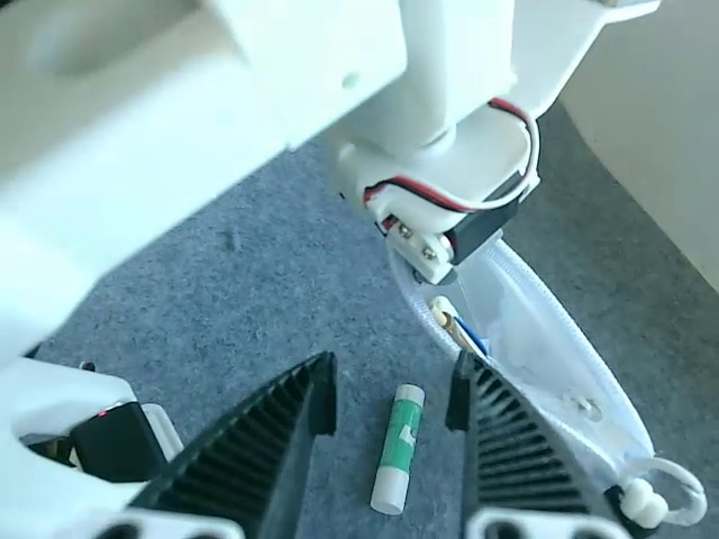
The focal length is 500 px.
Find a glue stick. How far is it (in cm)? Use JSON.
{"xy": [396, 447], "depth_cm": 31.8}
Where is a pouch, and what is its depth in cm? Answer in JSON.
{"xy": [538, 347], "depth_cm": 18.5}
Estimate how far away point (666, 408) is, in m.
0.398
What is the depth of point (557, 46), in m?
0.151
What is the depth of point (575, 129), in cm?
67.2
